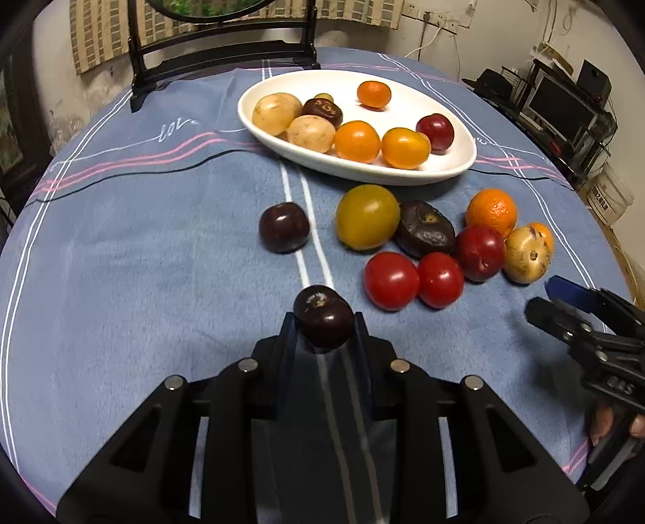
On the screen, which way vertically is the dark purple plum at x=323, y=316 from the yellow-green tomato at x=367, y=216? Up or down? down
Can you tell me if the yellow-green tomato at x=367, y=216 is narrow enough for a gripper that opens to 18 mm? no
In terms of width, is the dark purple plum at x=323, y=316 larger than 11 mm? yes
